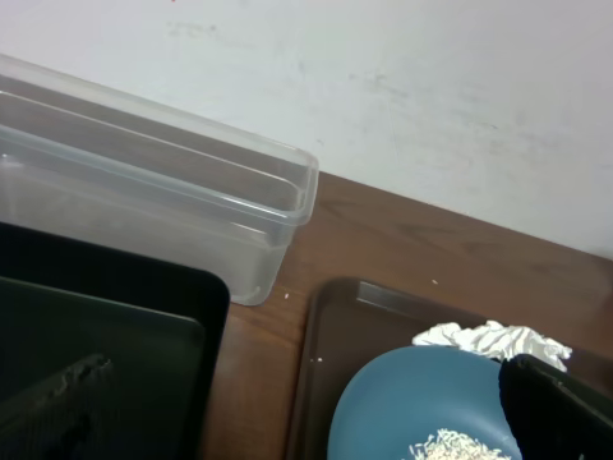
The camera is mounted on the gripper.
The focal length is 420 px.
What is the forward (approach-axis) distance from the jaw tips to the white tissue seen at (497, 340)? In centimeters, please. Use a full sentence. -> The white tissue seen at (497, 340) lies ahead of the gripper tips, along the gripper axis, by 20.8 cm.
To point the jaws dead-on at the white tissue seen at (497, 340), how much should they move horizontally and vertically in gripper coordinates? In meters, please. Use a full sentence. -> It's 0.163 m right and 0.169 m down in the gripper's frame.
